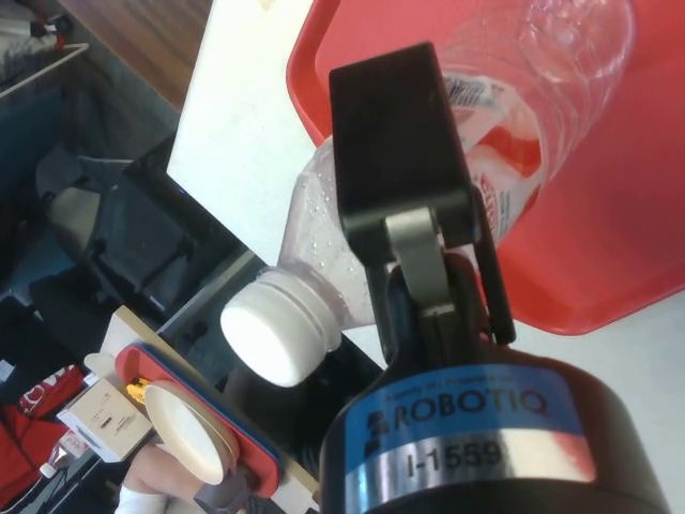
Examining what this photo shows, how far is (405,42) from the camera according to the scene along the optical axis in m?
0.38

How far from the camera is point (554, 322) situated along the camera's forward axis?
432 mm

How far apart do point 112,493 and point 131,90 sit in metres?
2.92

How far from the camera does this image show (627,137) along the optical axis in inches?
13.10

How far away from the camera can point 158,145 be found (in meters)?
1.46

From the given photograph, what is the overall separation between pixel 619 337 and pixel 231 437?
2.921ft

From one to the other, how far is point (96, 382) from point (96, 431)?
97mm

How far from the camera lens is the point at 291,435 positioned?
1.69m

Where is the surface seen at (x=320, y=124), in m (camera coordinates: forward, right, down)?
(0.434, -0.016, -0.096)

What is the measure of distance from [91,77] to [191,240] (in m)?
1.08

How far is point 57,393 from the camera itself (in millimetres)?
2705

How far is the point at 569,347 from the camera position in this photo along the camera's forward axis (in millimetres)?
461

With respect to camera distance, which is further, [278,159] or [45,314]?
[45,314]

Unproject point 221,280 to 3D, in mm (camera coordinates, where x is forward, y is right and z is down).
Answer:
(1611, -306, 29)

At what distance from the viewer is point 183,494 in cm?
160.0

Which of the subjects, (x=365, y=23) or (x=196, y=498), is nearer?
(x=365, y=23)

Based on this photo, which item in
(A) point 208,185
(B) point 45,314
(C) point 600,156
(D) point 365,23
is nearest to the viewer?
(C) point 600,156

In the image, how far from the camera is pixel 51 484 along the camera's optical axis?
3.91m

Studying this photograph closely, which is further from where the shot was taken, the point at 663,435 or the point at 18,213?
the point at 18,213

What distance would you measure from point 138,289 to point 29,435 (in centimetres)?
136.2

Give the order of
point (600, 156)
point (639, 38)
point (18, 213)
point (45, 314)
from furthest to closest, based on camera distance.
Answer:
point (45, 314)
point (18, 213)
point (600, 156)
point (639, 38)

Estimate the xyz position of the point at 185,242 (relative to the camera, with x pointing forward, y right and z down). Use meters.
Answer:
(1.428, -0.349, -0.057)

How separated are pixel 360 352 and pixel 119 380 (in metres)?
0.89
